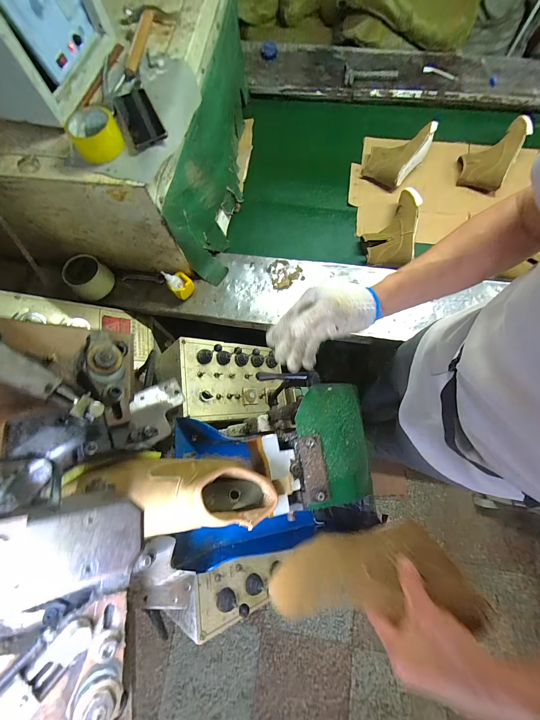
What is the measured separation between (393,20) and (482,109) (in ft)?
2.50

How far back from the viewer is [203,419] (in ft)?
2.31

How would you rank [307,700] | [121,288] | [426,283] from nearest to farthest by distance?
[426,283]
[121,288]
[307,700]

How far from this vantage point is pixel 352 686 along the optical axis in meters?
1.18

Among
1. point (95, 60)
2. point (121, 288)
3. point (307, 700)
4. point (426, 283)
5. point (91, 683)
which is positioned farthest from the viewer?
point (307, 700)

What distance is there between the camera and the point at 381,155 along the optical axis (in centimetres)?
97.6

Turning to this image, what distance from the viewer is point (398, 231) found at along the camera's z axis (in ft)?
2.93

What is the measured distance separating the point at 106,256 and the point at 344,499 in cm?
89.8

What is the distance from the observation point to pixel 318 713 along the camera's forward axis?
3.805 feet

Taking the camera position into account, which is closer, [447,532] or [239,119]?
[239,119]

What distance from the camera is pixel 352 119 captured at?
108.9cm

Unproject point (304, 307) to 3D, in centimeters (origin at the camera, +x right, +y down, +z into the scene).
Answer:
(4.9, -7.6, 40.1)

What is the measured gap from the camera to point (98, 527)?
0.19 metres

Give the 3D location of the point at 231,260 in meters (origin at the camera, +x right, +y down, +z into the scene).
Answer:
(-0.124, -0.323, 0.899)

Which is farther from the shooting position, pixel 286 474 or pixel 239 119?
pixel 239 119

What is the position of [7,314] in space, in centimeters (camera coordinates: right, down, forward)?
(-67.5, -11.8, 70.5)

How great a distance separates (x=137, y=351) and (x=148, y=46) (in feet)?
2.56

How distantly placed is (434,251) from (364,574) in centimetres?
44.2

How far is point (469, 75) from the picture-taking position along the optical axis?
3.372ft

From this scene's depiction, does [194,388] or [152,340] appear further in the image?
[152,340]

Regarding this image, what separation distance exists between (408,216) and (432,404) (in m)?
0.70

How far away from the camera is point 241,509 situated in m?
0.35

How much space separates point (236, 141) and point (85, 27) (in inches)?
23.58
